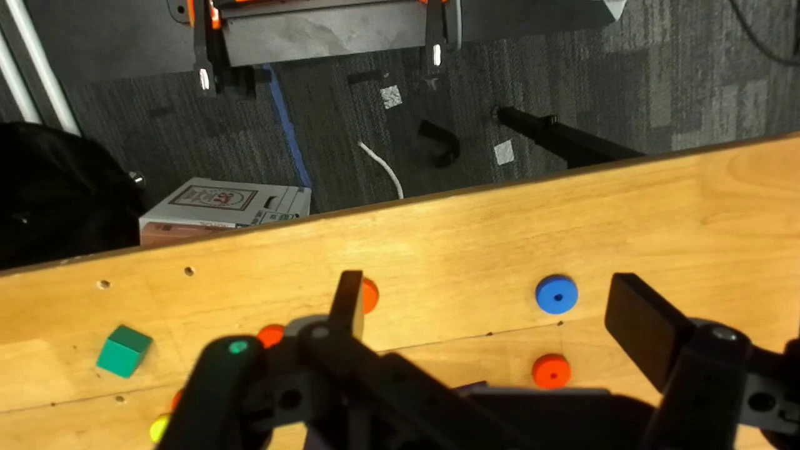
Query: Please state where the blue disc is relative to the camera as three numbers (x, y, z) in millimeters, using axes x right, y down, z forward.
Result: (140, 56, 415)
